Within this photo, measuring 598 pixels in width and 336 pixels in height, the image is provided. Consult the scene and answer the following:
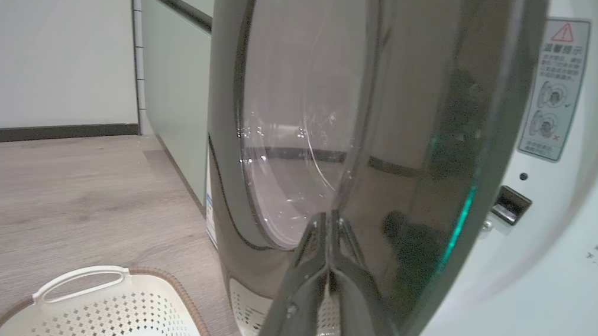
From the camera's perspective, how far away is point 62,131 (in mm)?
1042

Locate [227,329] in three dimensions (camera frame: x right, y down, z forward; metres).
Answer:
(-0.142, 0.325, 0.586)

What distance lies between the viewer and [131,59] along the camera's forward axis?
40.35 inches

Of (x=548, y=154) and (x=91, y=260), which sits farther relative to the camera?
(x=91, y=260)

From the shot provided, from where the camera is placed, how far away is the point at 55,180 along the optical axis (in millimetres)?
857

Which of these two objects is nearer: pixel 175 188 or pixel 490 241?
pixel 490 241

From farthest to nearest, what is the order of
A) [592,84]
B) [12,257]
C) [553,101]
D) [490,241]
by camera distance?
1. [12,257]
2. [490,241]
3. [553,101]
4. [592,84]

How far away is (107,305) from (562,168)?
1.983 feet

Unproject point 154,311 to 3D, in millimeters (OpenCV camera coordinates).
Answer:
(-237, 237, 489)

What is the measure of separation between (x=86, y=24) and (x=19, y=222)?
23.46 inches

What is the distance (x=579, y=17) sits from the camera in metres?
0.139

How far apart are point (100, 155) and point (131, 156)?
0.089m

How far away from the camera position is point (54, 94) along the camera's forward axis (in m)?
0.971

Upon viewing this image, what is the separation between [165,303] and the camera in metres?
0.473

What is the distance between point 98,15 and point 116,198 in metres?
0.559

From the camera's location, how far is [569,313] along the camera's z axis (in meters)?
0.152

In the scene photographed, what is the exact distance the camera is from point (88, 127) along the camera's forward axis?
1.078 m
